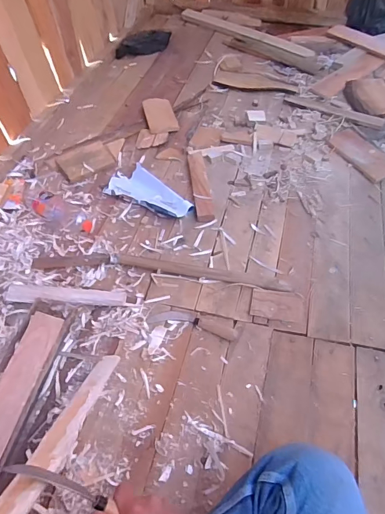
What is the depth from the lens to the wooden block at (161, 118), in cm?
134.5
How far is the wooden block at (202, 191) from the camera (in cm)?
113.8
